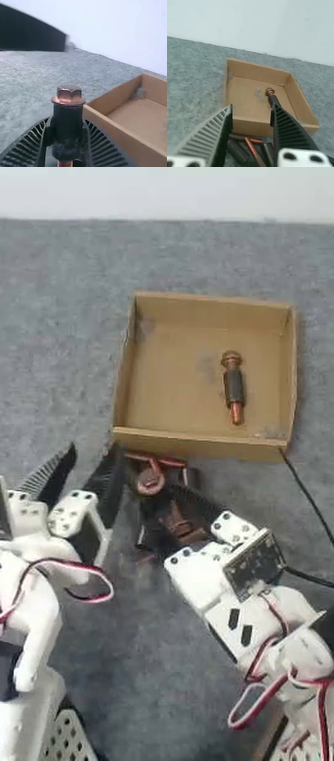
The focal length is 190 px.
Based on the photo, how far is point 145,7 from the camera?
397mm

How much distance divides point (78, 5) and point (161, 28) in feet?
0.728

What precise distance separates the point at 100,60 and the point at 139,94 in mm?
181

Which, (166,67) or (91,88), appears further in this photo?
(166,67)

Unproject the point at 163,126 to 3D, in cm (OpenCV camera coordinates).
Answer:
(10.9, 5.8, 25.7)

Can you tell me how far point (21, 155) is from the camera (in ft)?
0.278

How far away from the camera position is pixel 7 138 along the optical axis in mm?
212

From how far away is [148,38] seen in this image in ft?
1.351

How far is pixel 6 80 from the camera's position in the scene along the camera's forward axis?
1.083 ft

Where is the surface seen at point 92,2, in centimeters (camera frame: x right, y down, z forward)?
(2.3, -20.2, 46.4)

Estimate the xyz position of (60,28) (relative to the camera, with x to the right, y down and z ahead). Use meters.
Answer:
(-0.069, -0.164, 0.552)

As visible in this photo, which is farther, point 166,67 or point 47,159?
point 166,67

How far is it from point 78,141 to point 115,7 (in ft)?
1.285

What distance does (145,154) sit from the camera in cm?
17.2

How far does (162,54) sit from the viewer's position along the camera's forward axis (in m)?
0.406

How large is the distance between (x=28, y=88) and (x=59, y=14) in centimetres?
30.8

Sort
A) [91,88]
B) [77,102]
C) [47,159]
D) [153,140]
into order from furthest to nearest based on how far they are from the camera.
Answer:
[91,88] → [153,140] → [47,159] → [77,102]

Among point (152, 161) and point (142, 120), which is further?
point (142, 120)

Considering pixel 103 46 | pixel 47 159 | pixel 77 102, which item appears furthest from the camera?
pixel 103 46

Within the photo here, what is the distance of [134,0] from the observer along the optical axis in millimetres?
406

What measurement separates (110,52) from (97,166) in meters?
0.418

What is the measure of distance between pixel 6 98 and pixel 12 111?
3.5cm

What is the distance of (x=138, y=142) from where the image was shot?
17.2 centimetres
